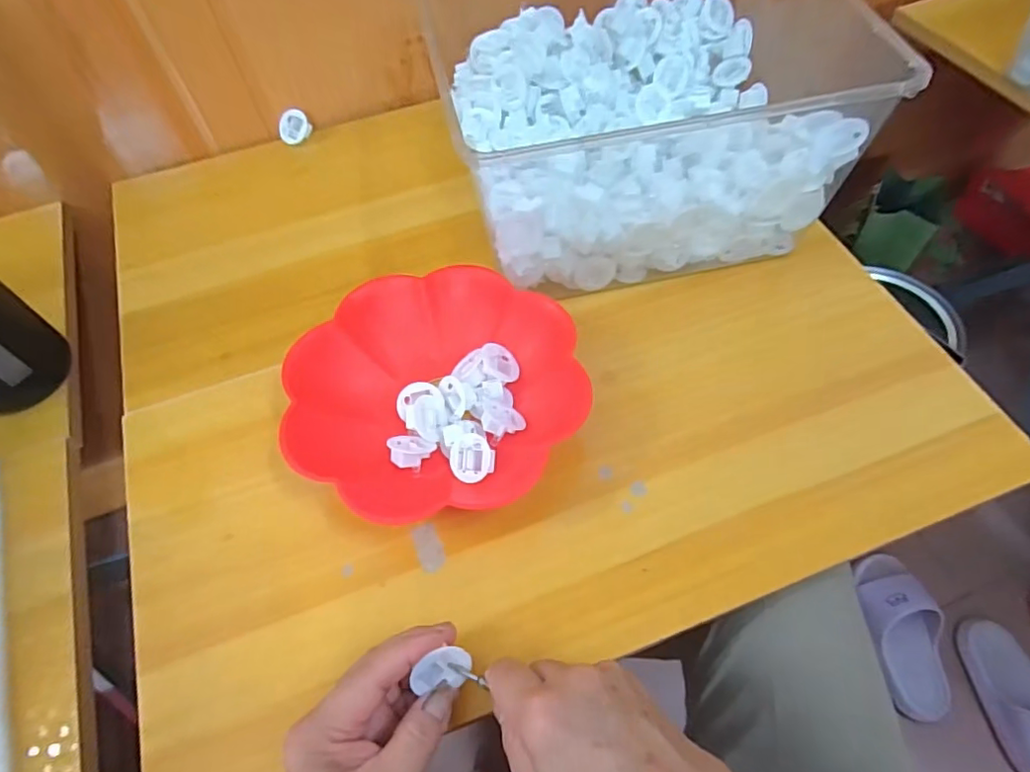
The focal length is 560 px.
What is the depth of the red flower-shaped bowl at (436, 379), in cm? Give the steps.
Endpoints: (282, 389), (592, 389)
Actual size ≈ 22.0 cm
Apparent size = 592 − 282 = 310 px
Distance = focal length × actual size / apparent size = 560 × 22.0 / 310 = 39.7 cm
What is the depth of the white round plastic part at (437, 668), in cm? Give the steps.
Endpoints: (408, 677), (472, 661)
Actual size ≈ 3.5 cm
Apparent size = √((472 − 408)² + (677 − 661)²) = 66 px
Distance = focal length × actual size / apparent size = 560 × 3.5 / 66 = 29.7 cm
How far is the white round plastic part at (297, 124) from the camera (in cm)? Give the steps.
Endpoints: (295, 107), (295, 146)
Actual size ≈ 3.9 cm
Apparent size = 146 − 107 = 39 px
Distance = focal length × actual size / apparent size = 560 × 3.9 / 39 = 56.0 cm
